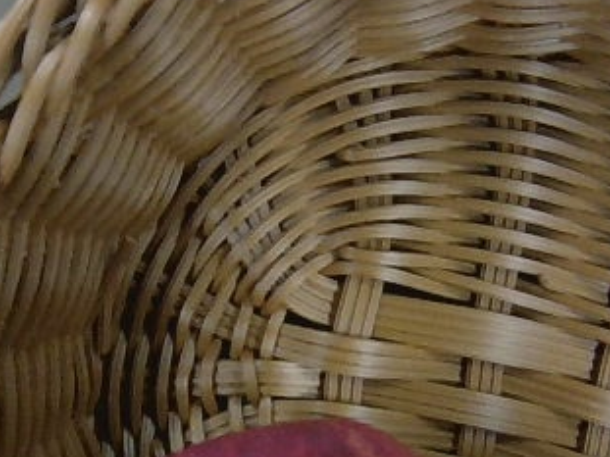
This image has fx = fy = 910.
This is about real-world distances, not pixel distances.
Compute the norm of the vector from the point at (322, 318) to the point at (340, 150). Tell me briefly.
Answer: 0.038 meters or so.
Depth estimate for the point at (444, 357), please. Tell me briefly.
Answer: Depth: 0.212 meters.
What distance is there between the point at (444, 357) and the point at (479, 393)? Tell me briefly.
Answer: Estimated: 0.012 meters.
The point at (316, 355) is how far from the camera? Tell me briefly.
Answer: Approximately 0.207 meters.
